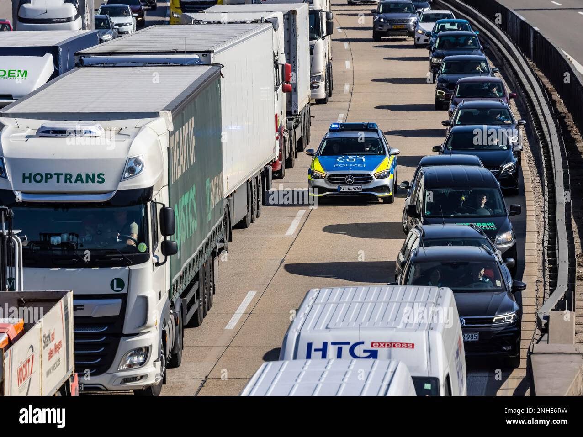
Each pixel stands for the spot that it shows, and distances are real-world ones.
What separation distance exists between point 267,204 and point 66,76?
9.98m

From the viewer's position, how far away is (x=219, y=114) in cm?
1717

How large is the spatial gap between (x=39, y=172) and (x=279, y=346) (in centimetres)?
460

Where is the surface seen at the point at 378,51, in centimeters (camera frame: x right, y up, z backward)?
(421, 803, -5234)

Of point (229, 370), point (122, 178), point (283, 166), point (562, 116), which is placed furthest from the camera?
point (562, 116)

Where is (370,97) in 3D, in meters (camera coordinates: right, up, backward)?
(2.93, 4.49, -40.46)

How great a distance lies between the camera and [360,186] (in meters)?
24.3

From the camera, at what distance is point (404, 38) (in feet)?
192

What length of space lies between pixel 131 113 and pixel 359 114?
24.1 m

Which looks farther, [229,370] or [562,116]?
[562,116]

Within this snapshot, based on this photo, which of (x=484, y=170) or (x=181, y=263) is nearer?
(x=181, y=263)

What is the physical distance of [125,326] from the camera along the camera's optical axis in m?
12.3

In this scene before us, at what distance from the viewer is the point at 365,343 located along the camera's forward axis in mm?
9515

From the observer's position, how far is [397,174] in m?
27.7

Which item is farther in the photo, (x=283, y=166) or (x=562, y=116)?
(x=562, y=116)

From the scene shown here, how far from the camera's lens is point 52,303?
1043cm

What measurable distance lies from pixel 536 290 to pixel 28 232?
28.6ft

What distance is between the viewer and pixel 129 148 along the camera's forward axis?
39.9 ft

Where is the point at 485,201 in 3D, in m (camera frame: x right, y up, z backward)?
(3.41, 0.31, -19.13)

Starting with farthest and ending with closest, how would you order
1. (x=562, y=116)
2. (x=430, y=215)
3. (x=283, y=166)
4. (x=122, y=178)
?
(x=562, y=116), (x=283, y=166), (x=430, y=215), (x=122, y=178)

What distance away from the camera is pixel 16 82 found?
21.8 meters

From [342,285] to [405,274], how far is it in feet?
10.7

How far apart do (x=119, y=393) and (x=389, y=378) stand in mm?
6334
